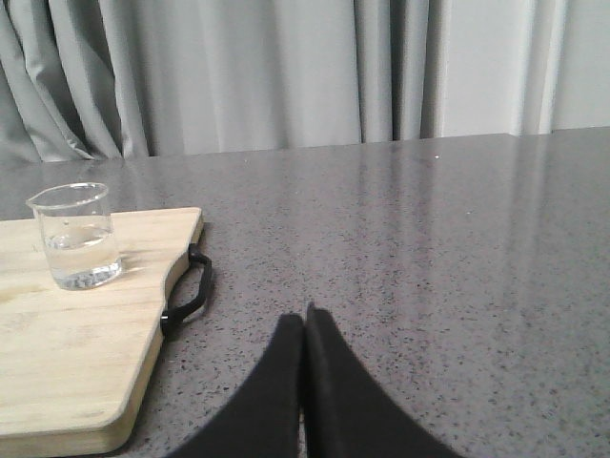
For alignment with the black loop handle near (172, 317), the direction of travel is left.
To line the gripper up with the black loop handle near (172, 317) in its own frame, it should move 3.2 in left and 3.5 in down.
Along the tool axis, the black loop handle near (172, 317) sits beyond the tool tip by 6.0 in.
